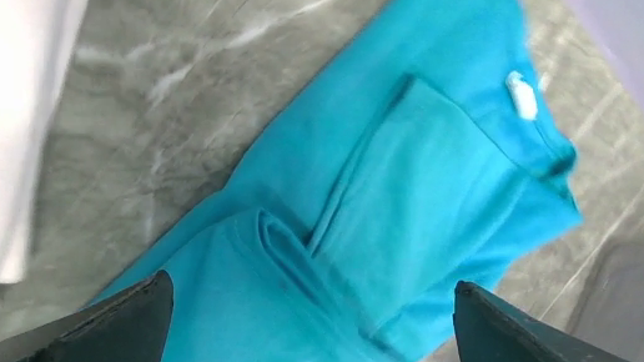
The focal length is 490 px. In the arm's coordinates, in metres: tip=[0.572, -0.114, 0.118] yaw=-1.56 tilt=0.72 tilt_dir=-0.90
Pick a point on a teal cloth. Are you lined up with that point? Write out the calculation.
Teal cloth: at (401, 181)
Spot straight below the gripper: (196, 187)
Offset right in the image: about 0.115 m
Offset up in the image: about -0.017 m
Image right, in the arm's axes = (cos(yaw), sin(yaw)) = (cos(-1.56), sin(-1.56)) = (0.011, -1.000)
Image up, in the arm's axes = (-sin(yaw), cos(yaw)) = (1.000, 0.011)
Move = offset right * image right + offset up * image up = 0.115 * (0.011, -1.000) + (-0.017) * (1.000, 0.011) = (-0.016, -0.115) m
Target = tip + move = (0.572, -0.114) + (-0.016, -0.115) = (0.556, -0.229) m
Length of the move = sqrt((-0.016)^2 + (-0.115)^2) = 0.116 m
Lined up (within 0.02 m)? 0.116 >= 0.02, so no
